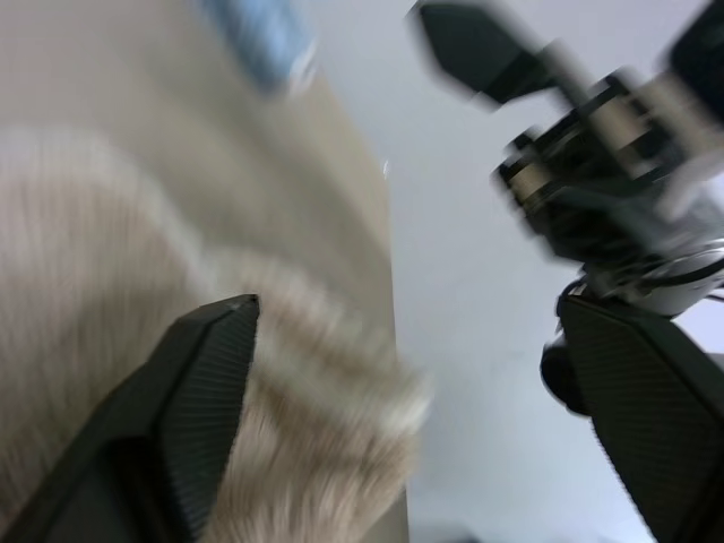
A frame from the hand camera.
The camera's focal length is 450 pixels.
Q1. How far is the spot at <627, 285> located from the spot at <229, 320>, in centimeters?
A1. 24.7 cm

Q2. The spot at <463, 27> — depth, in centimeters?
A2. 15.1 cm

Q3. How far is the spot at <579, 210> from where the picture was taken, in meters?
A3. 0.164 m

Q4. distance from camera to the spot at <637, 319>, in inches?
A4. 3.1 in

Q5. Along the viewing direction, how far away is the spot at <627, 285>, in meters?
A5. 0.256 m

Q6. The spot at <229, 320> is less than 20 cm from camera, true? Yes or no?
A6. Yes

